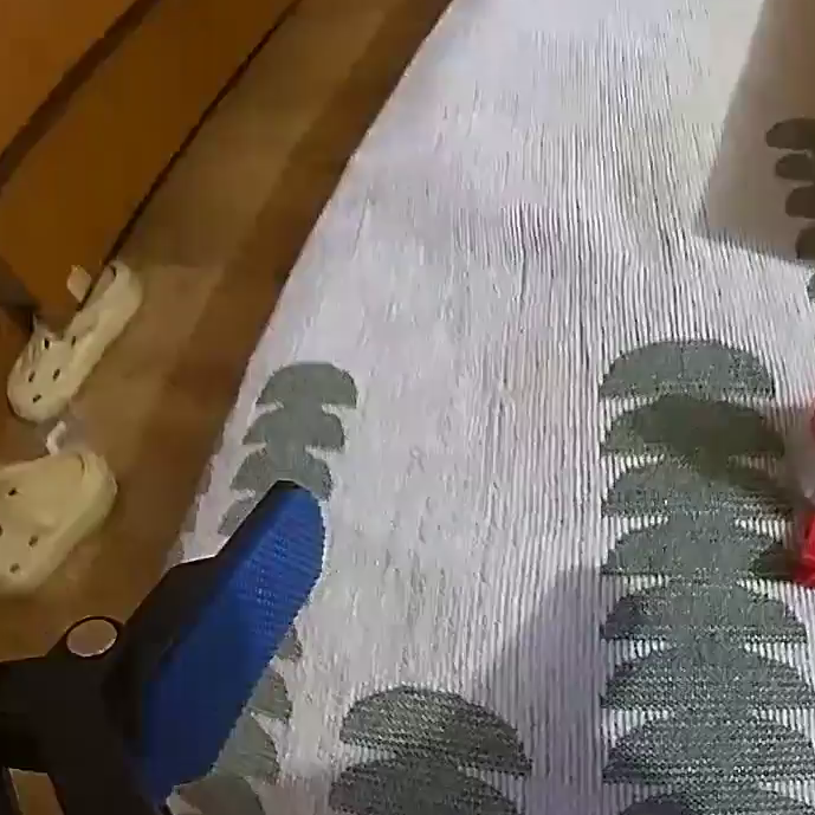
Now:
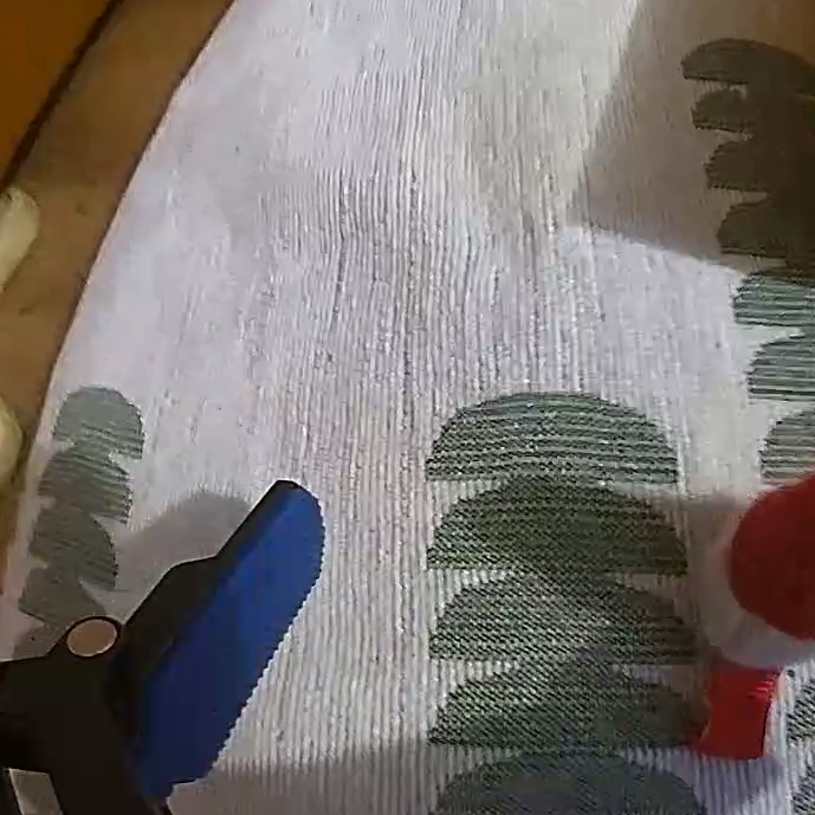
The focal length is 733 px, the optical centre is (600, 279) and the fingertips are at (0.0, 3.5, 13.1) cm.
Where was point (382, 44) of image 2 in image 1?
[542, 120]
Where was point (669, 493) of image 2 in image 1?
[769, 403]
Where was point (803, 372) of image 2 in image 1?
out of view
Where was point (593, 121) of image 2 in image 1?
[706, 172]
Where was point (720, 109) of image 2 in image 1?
[794, 166]
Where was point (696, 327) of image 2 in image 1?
[782, 301]
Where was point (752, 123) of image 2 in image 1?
out of view
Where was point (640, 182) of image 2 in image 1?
[740, 212]
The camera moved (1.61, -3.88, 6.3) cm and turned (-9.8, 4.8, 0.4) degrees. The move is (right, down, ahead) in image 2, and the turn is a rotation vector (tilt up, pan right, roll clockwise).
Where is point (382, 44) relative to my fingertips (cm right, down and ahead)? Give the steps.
In image 1: (542, 120)
Lens distortion: too large to triangulate
Depth ≈ 19.4 cm
Right of the camera ≈ -6.2 cm
Down from the camera ≈ -6.7 cm
Offset = (right, down, depth) − fingertips = (-6.2, -6.7, 19.4) − (0.0, 3.5, 13.1) = (-6.2, -10.2, 6.3) cm
Between the fingers? no
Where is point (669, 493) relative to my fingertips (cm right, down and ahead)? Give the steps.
In image 1: (769, 403)
Lens distortion: small
With the camera's turn undone = (769, 403) rotated by (9.8, -4.8, -0.4) degrees = (704, 275)
Parallax in y = 275 − 493 = -218 px
Pixels from centre = 275 − 279 = -4 px
Depth = (focal length × move down − pixels from centre × move ahead) / parallax = (733 × (-3.88) − (-4) × 6.3) / (-218) = (-2844.04 − (-25.2)) / (-218) = -2818.84 / (-218) = 12.9 cm
Right of the camera ≈ 1.3 cm
Down from the camera ≈ 3.9 cm
Offset = (right, down, depth) − fingertips = (1.3, 3.9, 12.9) − (0.0, 3.5, 13.1) = (1.3, 0.4, -0.2) cm
Between the fingers? yes
